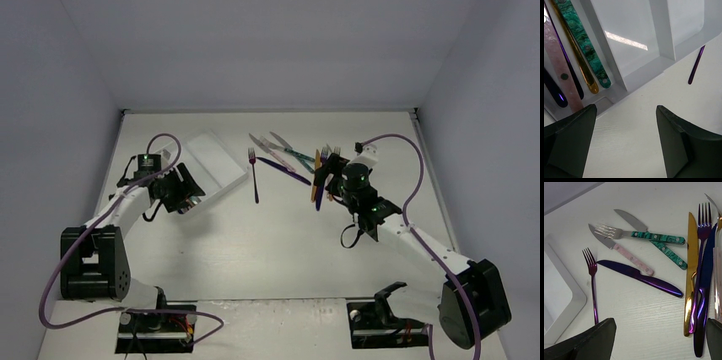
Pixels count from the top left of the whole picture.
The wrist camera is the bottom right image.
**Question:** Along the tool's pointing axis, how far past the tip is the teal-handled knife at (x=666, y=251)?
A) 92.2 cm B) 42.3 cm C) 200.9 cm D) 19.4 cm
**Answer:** D

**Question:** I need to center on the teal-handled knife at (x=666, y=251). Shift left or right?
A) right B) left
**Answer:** A

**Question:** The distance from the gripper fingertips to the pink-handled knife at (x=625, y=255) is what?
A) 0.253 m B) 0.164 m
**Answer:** A

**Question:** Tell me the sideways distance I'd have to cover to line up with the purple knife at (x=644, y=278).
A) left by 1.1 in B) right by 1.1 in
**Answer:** A

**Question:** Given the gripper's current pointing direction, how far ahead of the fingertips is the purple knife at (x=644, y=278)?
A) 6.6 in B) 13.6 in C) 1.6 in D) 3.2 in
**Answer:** A

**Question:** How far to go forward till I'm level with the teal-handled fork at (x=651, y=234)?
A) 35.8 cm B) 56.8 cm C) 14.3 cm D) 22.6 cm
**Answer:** D

